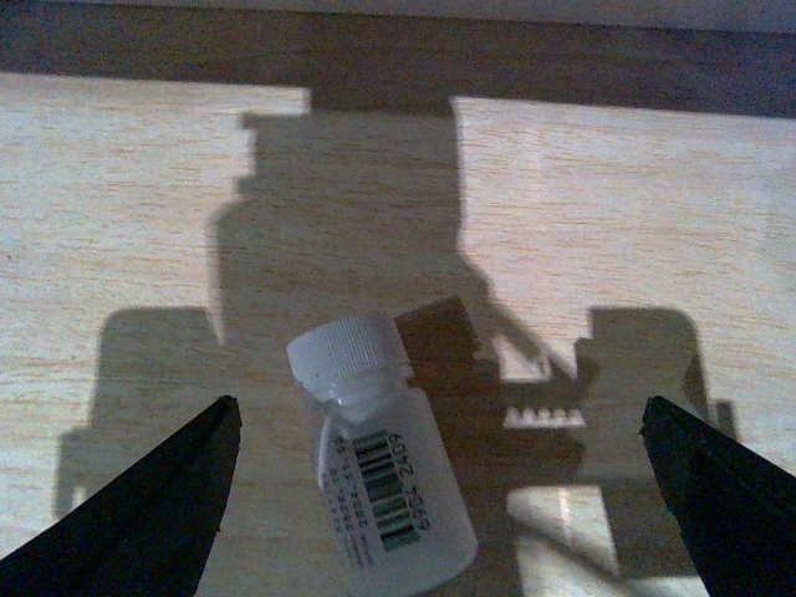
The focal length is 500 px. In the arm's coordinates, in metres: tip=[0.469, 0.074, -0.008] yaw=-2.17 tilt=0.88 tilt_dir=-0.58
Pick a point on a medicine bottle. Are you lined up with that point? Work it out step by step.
Medicine bottle: pixel (379, 473)
Where the gripper would land if lowered straight down: (436, 417)
Gap right in the picture ≈ -0.012 m
Gap up in the picture ≈ -0.011 m
Picture right, in the arm's axes = (cos(yaw), sin(yaw)) = (cos(-2.17), sin(-2.17)) = (-0.564, -0.826)
Picture up, in the arm's axes = (-sin(yaw), cos(yaw)) = (0.826, -0.564)
Move = gap right × picture right + gap up × picture up = -0.012 × (-0.564, -0.826) + (-0.011) × (0.826, -0.564) = (-0.002, 0.016) m
Target = tip + move = (0.469, 0.074) + (-0.002, 0.016) = (0.467, 0.090) m
Distance to move = √((-0.002)² + 0.016²) = 0.016 m
Lined up (within 0.02 m)? 0.016 < 0.02, so yes
